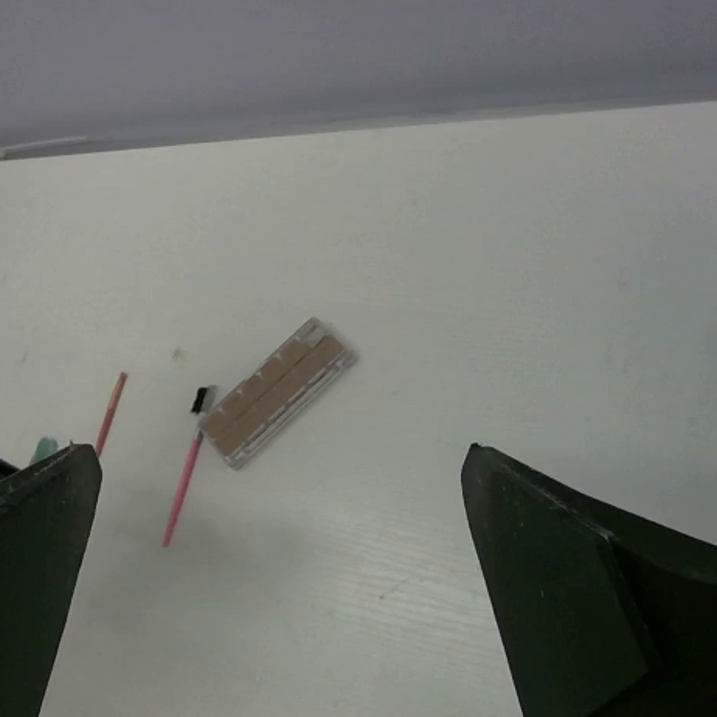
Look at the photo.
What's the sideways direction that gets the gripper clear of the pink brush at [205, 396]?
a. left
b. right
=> b
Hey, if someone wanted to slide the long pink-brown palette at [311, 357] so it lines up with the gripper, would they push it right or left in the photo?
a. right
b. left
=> b
